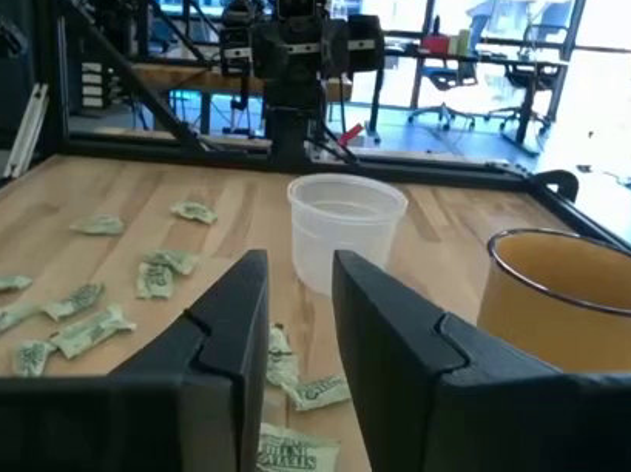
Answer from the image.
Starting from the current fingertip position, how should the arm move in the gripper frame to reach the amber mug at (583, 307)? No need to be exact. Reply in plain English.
Estimate: 7 inches right, 4 inches down and 6 inches forward.
